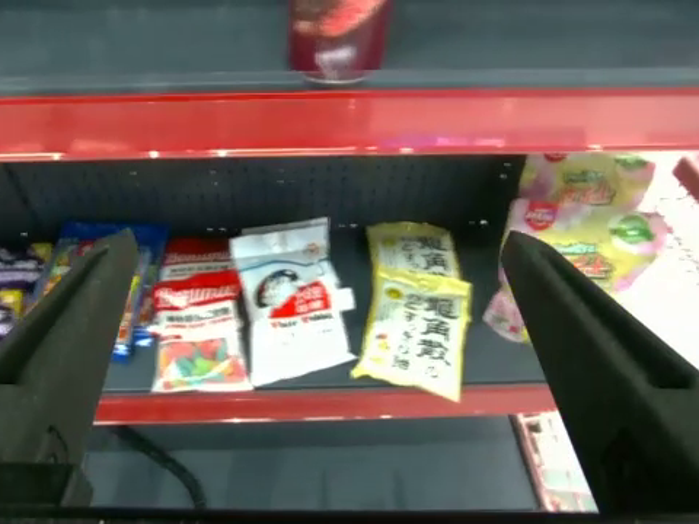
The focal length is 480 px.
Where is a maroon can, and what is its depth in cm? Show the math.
Location: (335, 26)
Opposite edges: (290, 41), (385, 41)
Size in the image = 385 - 290 = 95 px
Actual size ≈ 5.9 cm
Distance from the camera = focal length × actual size / size in the image = 480 × 5.9 / 95 = 29.8 cm
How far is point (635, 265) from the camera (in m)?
0.562
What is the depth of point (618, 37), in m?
0.340
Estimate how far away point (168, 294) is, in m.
0.669
